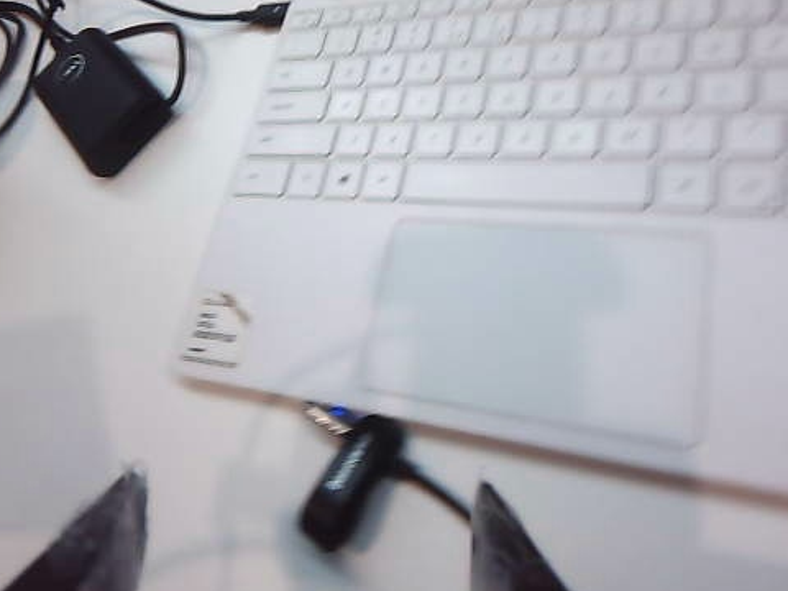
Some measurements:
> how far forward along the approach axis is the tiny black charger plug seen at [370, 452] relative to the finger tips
About 109 mm along the axis.
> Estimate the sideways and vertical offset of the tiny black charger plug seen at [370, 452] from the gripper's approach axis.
Shift 4 mm to the right and 122 mm down.
